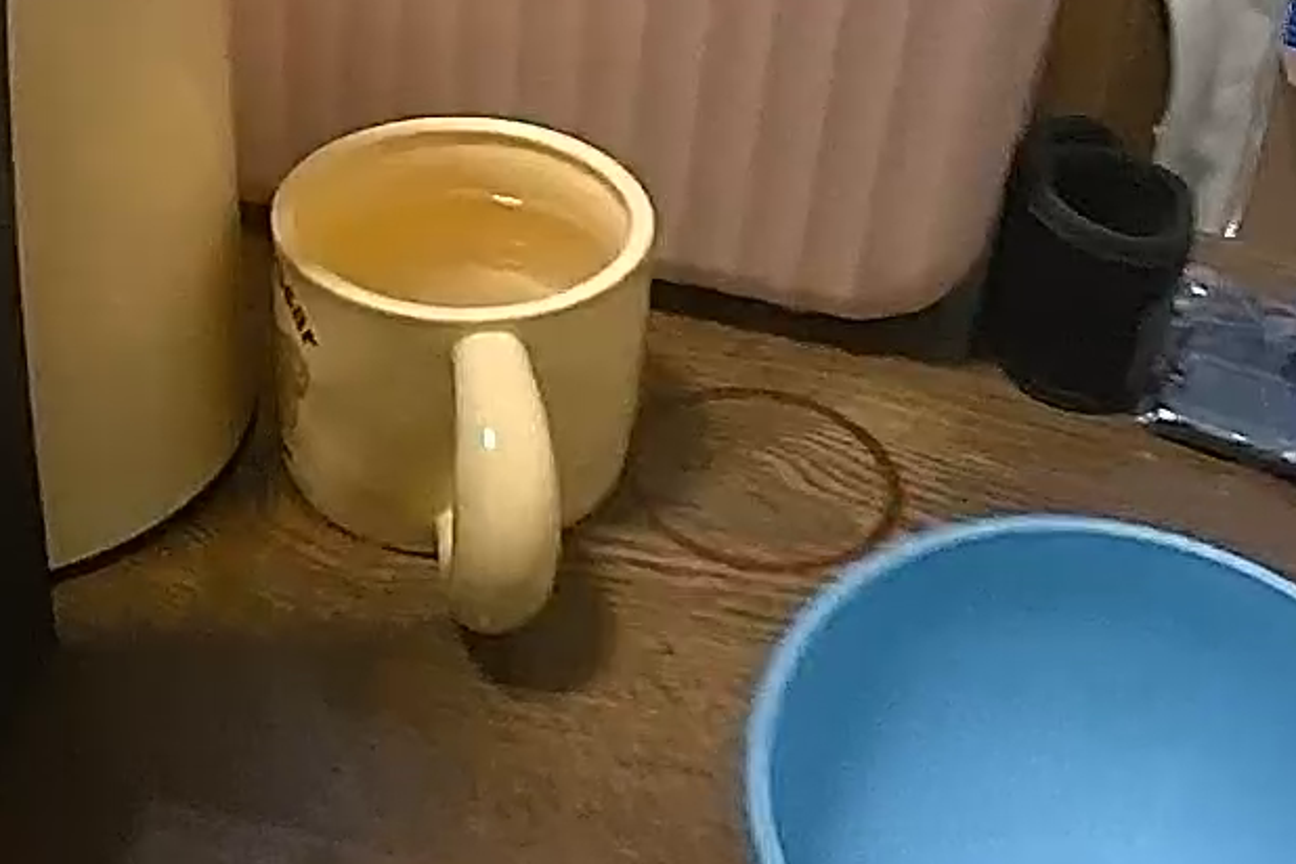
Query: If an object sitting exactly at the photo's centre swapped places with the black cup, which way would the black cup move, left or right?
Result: left
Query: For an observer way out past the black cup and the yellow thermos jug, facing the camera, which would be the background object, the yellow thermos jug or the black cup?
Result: the yellow thermos jug
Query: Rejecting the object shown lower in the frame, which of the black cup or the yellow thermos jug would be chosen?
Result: the yellow thermos jug
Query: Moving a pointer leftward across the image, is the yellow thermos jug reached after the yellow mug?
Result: yes
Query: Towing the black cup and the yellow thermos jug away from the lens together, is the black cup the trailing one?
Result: no
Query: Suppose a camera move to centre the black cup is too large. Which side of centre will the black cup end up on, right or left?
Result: left
